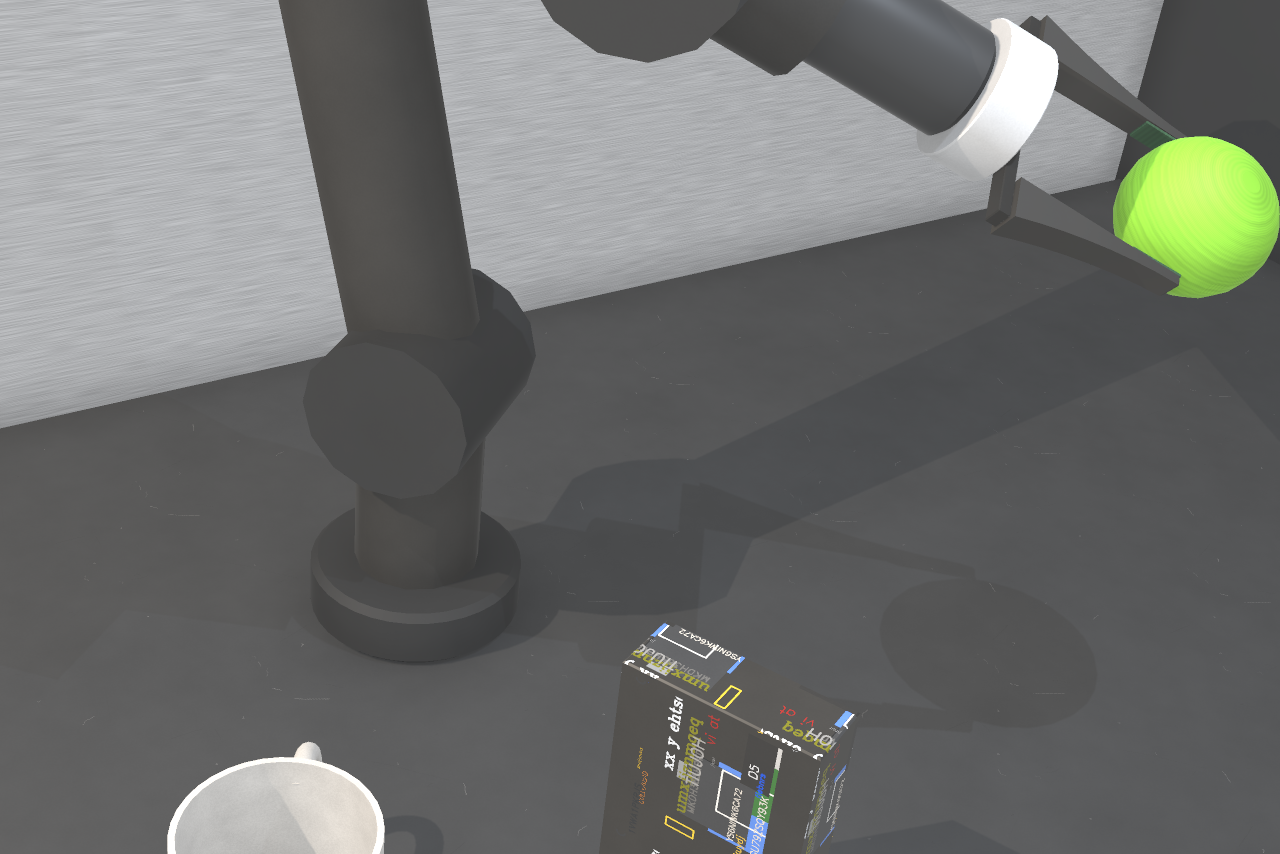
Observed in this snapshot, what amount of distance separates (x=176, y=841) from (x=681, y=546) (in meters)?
0.426

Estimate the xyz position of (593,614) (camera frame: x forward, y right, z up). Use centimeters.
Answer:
(99.8, -2.7, -11.1)

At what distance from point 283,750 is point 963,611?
0.419 metres

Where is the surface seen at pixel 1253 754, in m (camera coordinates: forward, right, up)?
(0.952, 0.346, -0.185)

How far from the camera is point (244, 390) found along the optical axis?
116.5 cm

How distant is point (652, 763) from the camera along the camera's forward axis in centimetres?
72.9

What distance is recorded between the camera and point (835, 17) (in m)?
0.652

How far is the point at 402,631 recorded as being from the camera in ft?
3.048

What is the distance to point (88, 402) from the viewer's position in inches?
44.50

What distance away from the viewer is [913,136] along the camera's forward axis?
145.3 cm

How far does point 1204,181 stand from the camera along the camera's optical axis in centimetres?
70.7

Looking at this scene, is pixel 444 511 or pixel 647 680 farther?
pixel 444 511

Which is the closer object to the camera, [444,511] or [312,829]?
[312,829]

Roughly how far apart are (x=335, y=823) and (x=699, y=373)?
0.559m

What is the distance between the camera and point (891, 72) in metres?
0.676

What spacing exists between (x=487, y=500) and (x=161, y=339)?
0.254 meters

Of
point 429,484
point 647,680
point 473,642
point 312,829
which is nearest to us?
point 647,680

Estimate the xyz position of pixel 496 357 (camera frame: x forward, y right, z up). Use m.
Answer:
(0.894, -0.076, 0.037)

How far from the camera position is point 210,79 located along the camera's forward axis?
106.3 cm

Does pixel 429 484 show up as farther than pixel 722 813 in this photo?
Yes

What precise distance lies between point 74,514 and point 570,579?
305 millimetres

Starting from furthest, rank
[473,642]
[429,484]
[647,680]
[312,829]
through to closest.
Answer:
[473,642]
[429,484]
[312,829]
[647,680]

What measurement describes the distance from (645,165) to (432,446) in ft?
1.616
